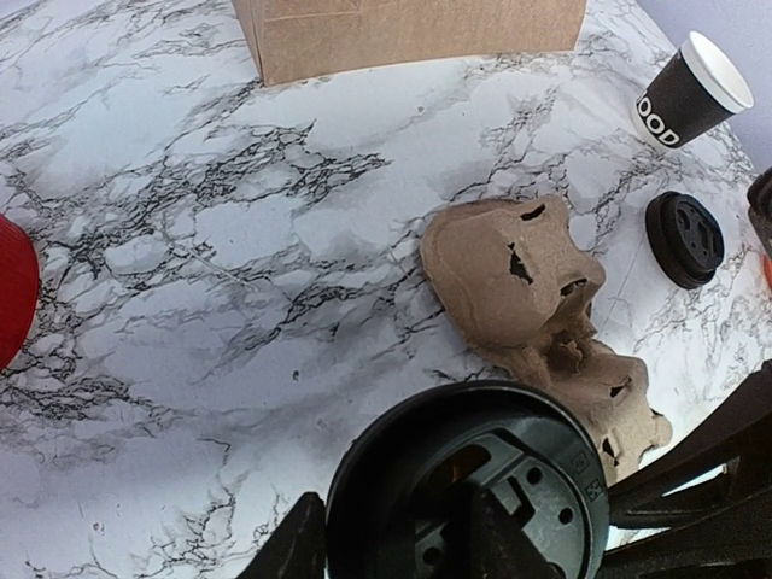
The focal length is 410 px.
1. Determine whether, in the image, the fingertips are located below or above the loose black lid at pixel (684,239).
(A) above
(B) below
B
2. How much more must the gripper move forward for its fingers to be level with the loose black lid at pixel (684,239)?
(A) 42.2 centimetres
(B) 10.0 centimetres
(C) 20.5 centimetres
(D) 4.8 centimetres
C
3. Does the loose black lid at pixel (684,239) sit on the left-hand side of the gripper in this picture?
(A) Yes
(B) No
B
